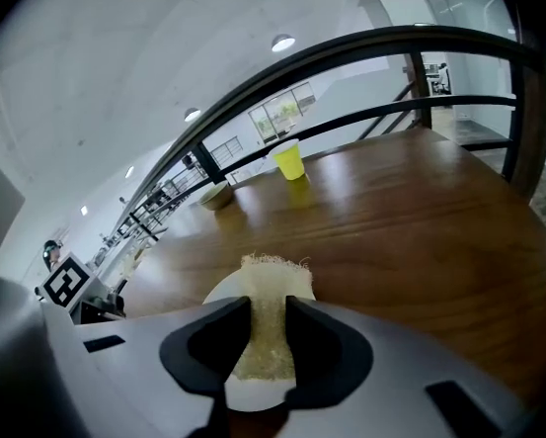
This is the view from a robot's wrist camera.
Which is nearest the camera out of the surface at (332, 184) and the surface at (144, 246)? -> The surface at (332, 184), I think.
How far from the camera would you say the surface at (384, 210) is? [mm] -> Somewhere near 172 mm.
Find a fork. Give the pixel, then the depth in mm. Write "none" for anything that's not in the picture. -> none
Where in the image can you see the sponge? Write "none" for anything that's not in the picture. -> (271, 300)
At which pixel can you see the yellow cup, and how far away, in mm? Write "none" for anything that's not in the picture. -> (291, 159), 317 mm
